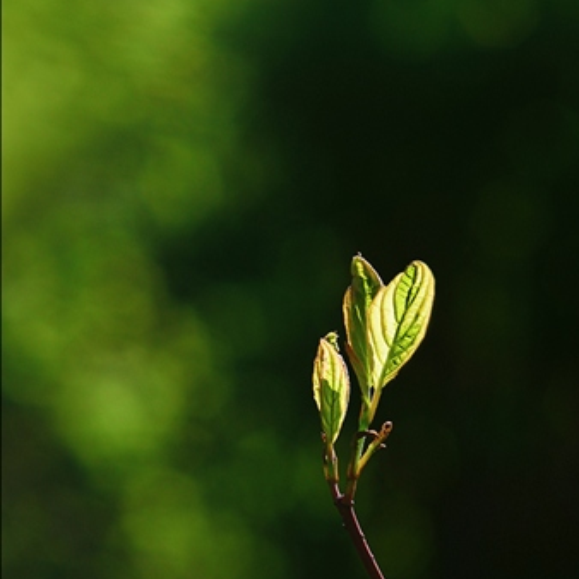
Can you tell how far the young leaf @ [358, 321] is from the camera in inches? Tell me briefly.
In this image, the depth of the young leaf @ [358, 321] is roughly 14.4 inches.

Between the young leaf @ [358, 321] and the sprig with leaves @ [376, 364], how far is it in inches? Tell me briefly.
Going straight from the sprig with leaves @ [376, 364] to the young leaf @ [358, 321] covers 0.4 inches.

What's the distance to the sprig with leaves from the camera position in inches? Tell me briefly.
From the lens, the sprig with leaves is about 14.1 inches away.

Checking: how far is the point at [376, 302] from my camera right now in inches? Tell me briefly.
The point at [376, 302] appears at a camera distance of 14.1 inches.

Kindly provide the distance between the point at [376, 302] and the point at [362, 322]. Give it in inches. Tell me briefly.
The 3D distance between the point at [376, 302] and the point at [362, 322] comes to 0.3 inches.

